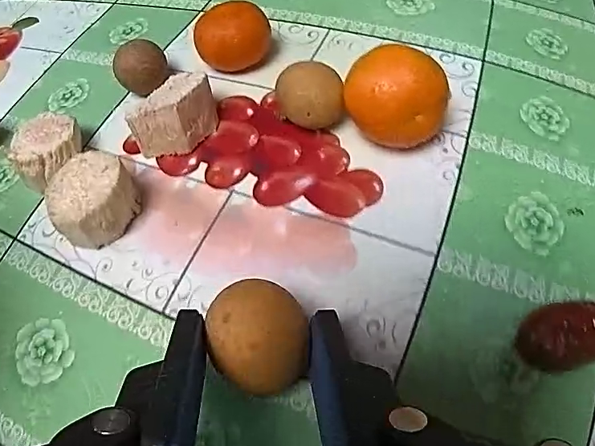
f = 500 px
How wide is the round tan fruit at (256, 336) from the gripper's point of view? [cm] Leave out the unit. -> 2.4
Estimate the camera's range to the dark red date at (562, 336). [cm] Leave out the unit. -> 10.1
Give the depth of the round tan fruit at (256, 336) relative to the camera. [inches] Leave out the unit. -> 4.3
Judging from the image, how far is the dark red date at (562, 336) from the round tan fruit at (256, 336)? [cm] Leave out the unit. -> 7.6
